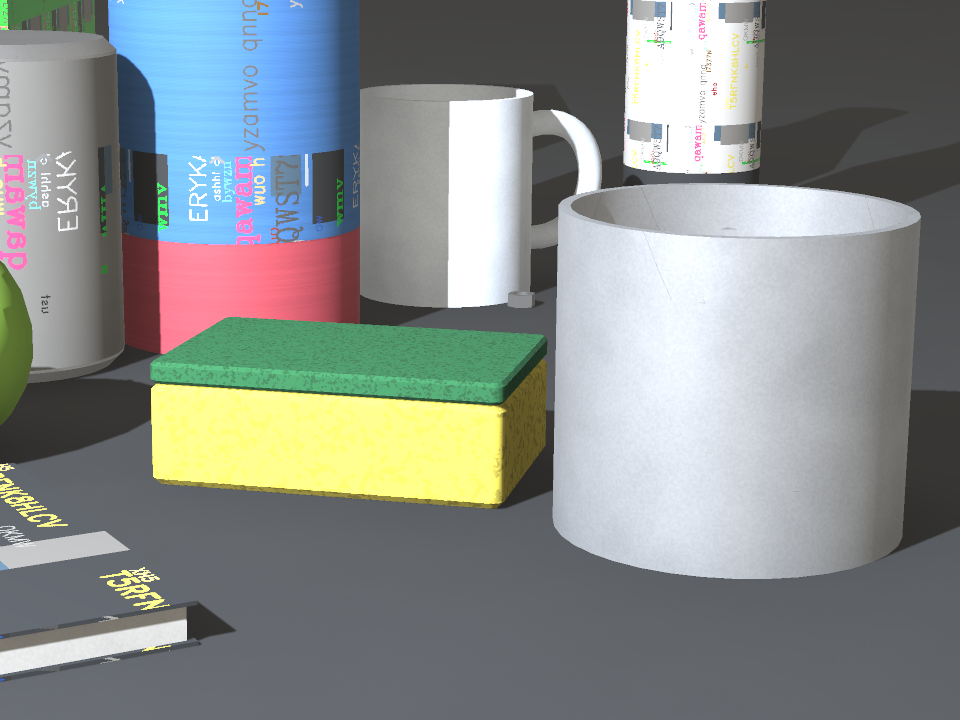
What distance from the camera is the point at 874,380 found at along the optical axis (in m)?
0.506

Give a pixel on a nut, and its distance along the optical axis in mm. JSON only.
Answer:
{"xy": [521, 299], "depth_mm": 816}

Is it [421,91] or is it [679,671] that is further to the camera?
[421,91]

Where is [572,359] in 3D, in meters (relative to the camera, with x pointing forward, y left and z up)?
(0.522, -0.023, 0.000)

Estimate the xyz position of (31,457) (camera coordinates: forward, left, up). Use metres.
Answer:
(0.603, 0.128, -0.028)

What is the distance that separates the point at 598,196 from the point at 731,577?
0.366 feet

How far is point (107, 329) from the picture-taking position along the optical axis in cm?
70.4

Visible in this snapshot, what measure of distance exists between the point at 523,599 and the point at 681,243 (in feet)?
0.297

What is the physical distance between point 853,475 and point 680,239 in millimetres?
73

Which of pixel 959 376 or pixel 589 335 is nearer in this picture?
pixel 589 335

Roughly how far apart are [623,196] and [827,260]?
0.086m

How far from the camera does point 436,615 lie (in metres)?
0.478

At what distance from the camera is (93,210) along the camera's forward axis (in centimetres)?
68.9

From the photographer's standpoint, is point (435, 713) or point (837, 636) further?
point (837, 636)

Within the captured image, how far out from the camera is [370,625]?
1.546ft

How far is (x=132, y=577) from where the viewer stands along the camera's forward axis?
18.50 inches

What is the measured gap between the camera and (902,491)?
531 mm

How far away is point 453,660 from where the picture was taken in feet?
1.479
